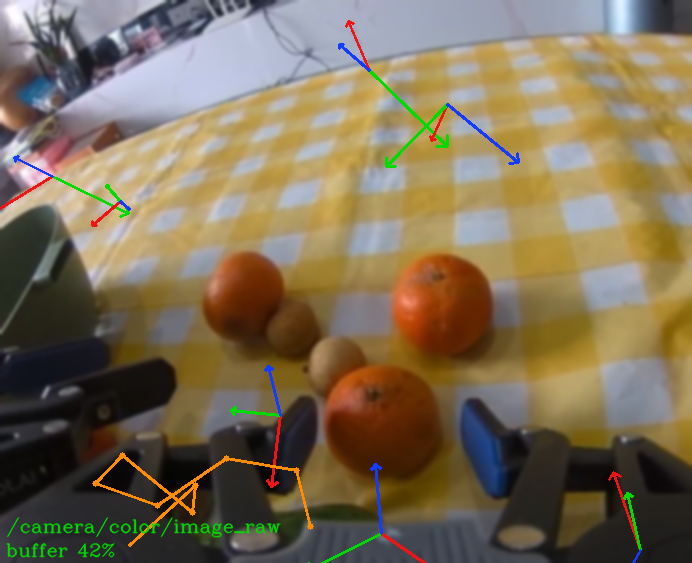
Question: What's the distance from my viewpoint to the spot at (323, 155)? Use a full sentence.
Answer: The distance from the camera to the spot at (323, 155) is 351 mm.

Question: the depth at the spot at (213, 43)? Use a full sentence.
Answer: Seen from the camera, the spot at (213, 43) lies at a depth of 1544 mm.

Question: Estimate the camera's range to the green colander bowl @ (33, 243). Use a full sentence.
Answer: Looking through the camera, the green colander bowl @ (33, 243) is about 318 mm away.

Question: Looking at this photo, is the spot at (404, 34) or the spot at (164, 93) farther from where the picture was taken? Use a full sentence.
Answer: Comparing the spot at (164, 93) and the spot at (404, 34), the more distant object is the spot at (164, 93).

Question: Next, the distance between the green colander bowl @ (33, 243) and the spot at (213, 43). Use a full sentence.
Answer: distance from the green colander bowl @ (33, 243) to the spot at (213, 43) is roughly 1535 mm

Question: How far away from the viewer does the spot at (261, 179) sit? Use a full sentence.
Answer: The camera depth at the spot at (261, 179) is 358 mm.

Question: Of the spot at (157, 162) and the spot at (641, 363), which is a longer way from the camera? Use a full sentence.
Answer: Seen from the camera, of the spot at (157, 162) and the spot at (641, 363) the further one is the spot at (157, 162).

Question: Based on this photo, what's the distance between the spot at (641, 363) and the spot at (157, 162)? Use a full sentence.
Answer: The spot at (157, 162) lies at a distance from the spot at (641, 363) of about 485 mm.

